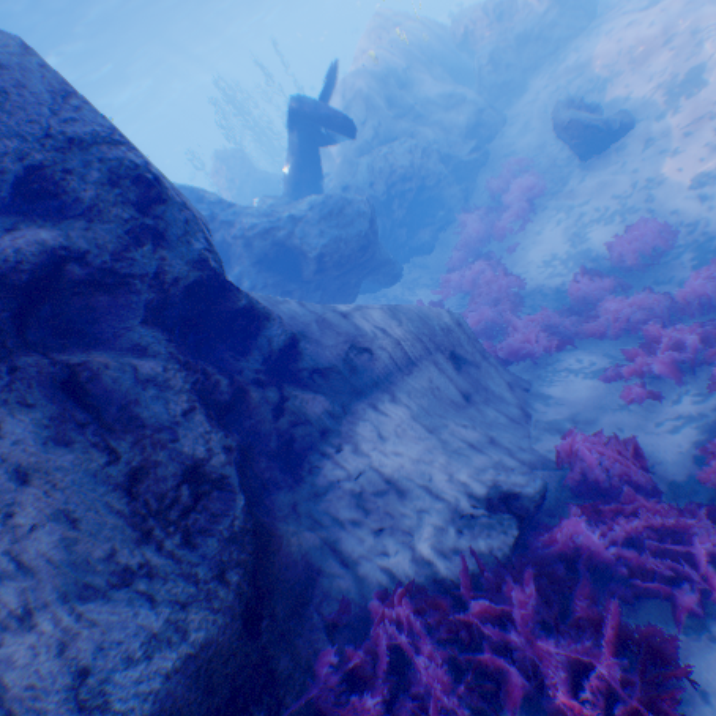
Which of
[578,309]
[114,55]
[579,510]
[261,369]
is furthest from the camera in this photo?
[114,55]

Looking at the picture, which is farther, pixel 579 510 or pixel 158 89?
pixel 158 89

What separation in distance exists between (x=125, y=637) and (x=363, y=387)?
428 cm

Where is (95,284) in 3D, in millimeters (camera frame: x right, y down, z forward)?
(-2223, -648, 4557)

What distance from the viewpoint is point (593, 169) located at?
42.3 feet

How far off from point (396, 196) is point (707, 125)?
8.69 meters

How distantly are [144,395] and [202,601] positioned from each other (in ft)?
5.92

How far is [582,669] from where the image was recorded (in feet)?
12.5

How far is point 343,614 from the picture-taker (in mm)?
4567

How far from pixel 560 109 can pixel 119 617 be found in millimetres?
14242

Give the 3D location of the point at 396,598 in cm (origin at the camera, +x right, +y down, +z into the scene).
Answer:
(35, 202, 439)

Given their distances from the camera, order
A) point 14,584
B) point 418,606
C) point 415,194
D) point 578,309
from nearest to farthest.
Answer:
point 14,584
point 418,606
point 578,309
point 415,194

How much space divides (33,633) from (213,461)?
1.53 m

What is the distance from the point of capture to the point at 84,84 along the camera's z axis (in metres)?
35.0

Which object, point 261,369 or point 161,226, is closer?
point 161,226

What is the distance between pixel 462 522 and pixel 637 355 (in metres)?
4.42

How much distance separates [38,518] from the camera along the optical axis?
3230 millimetres

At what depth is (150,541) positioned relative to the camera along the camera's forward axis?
11.7 feet

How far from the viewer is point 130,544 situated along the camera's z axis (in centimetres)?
347

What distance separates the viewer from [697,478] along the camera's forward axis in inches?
198

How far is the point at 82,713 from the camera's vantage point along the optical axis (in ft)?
9.35

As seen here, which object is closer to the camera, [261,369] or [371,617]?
[371,617]

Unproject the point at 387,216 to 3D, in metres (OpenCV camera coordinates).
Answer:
(0.99, -4.56, 15.92)
